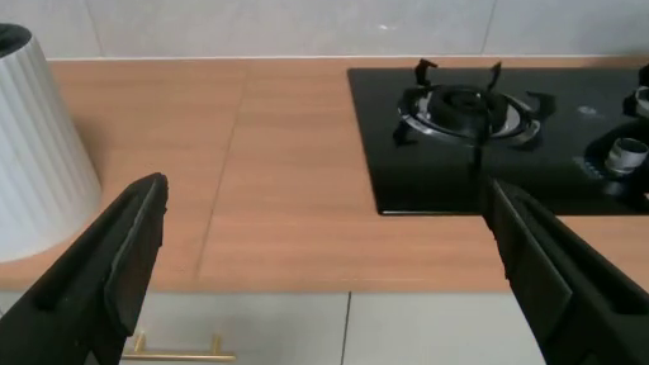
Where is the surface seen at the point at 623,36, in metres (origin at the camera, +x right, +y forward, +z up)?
(0.613, 0.904, 0.301)

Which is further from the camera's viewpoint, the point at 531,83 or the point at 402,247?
the point at 531,83

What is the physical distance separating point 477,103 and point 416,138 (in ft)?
0.442

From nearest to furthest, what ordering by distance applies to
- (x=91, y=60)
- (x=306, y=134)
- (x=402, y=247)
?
(x=402, y=247), (x=306, y=134), (x=91, y=60)

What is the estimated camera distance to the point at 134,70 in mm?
757

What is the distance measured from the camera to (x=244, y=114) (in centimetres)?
64.2

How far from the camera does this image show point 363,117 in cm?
64.3

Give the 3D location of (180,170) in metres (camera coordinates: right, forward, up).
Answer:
(-0.187, 0.525, 0.016)

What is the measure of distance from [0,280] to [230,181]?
26.0 cm

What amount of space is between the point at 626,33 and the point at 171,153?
36.85 inches

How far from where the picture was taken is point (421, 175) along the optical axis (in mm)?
541

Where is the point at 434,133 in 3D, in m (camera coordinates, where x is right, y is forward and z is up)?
(0.158, 0.618, 0.071)

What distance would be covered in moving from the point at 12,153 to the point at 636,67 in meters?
1.034

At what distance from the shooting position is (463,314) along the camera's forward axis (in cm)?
48.3

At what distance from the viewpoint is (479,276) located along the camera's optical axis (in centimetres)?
43.1

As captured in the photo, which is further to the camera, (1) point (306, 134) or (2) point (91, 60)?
(2) point (91, 60)

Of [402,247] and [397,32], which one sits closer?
[402,247]

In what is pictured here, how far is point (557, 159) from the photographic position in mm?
593

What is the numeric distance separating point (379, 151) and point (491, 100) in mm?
230

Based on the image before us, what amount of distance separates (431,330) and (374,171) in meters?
0.208

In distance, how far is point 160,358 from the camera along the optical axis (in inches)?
20.04

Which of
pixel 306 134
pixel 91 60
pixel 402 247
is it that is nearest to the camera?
pixel 402 247

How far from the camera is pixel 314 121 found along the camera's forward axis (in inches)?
24.94
